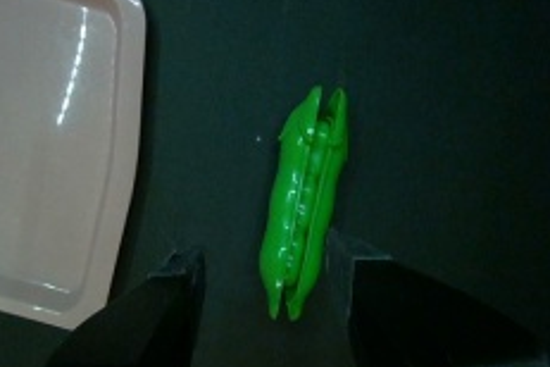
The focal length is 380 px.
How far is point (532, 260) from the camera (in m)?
0.192
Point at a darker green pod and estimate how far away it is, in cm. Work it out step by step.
Position in the image: (301, 206)
Edges: (271, 197), (332, 207)
Apparent size = sqrt((332 - 271)^2 + (207 - 197)^2) = 62 px
True size: about 3.0 cm
Depth = focal length * true size / apparent size = 380 * 3.0 / 62 = 18.4 cm
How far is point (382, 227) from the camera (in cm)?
19.8
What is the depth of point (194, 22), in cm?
20.2
